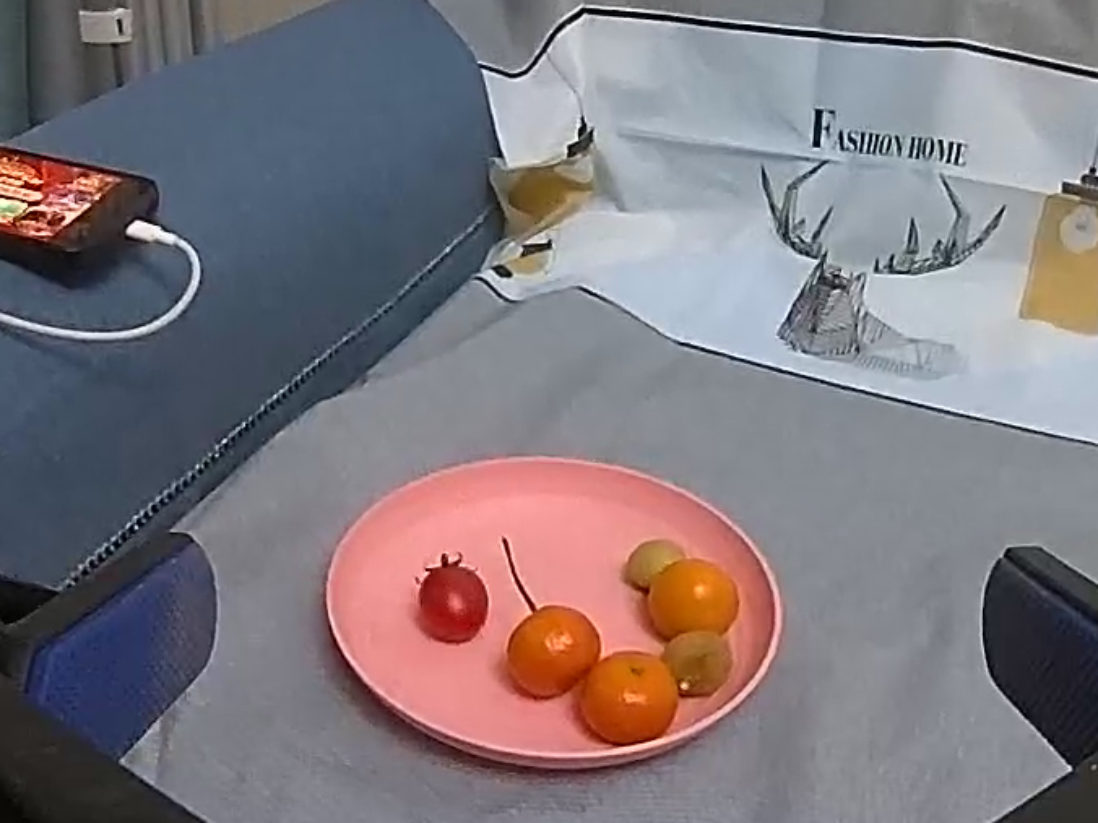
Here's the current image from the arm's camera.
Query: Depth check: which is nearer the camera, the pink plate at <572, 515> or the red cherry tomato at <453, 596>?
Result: red cherry tomato
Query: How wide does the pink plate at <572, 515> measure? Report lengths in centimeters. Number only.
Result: 19.8
